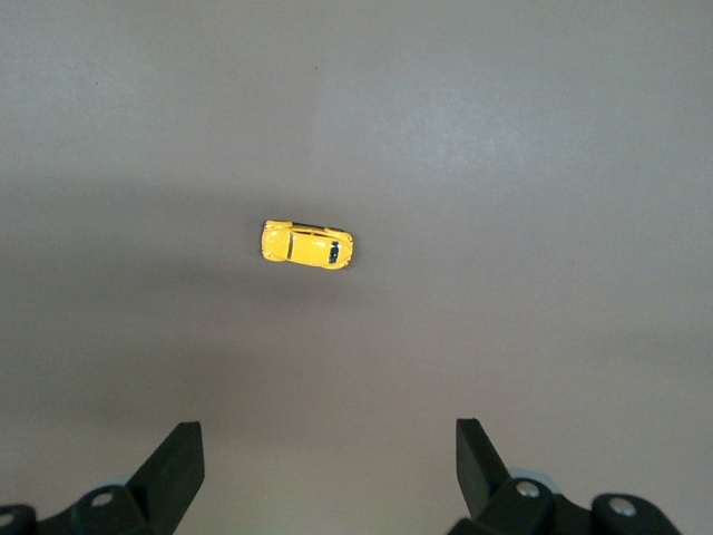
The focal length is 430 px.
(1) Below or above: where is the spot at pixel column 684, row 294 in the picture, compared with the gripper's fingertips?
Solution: above
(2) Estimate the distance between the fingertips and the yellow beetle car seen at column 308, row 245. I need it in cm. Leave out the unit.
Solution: 32.9
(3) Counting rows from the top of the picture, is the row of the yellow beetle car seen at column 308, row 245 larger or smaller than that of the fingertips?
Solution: smaller
